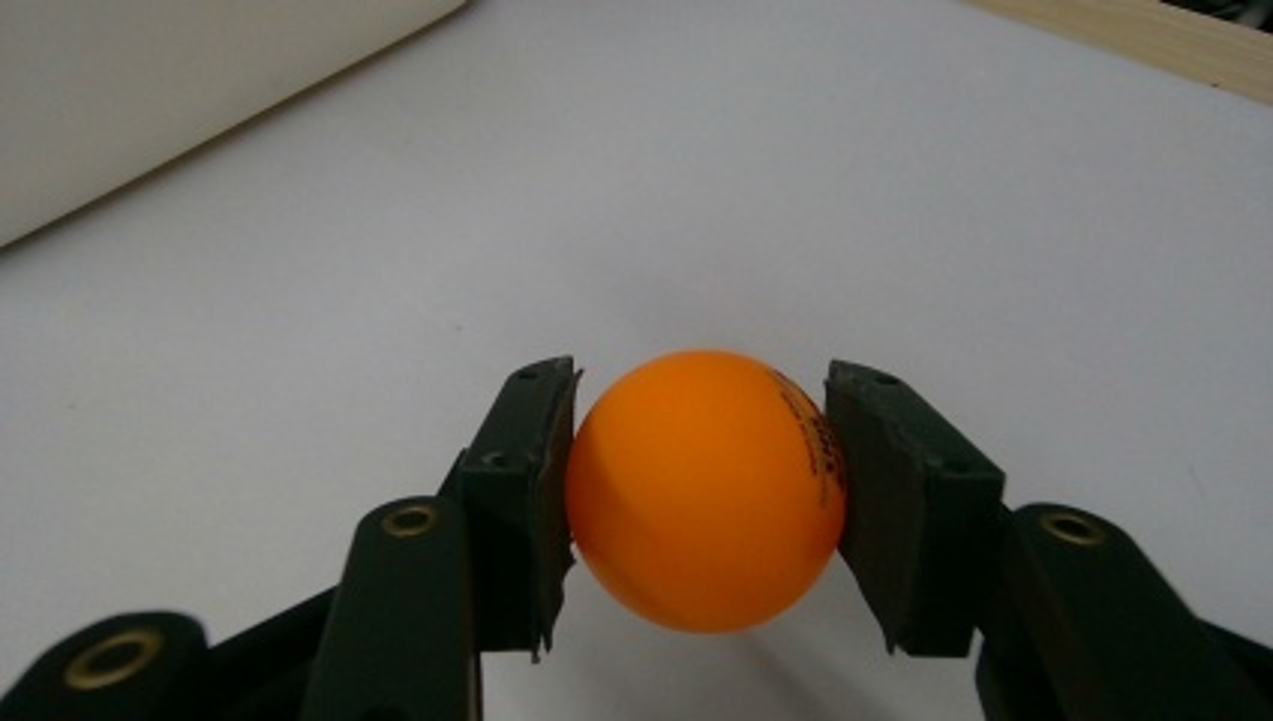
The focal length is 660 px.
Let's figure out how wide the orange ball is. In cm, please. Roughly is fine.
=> 3 centimeters
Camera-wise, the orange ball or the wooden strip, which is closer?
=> the orange ball
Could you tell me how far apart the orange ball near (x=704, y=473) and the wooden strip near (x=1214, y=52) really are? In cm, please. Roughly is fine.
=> 29 centimeters
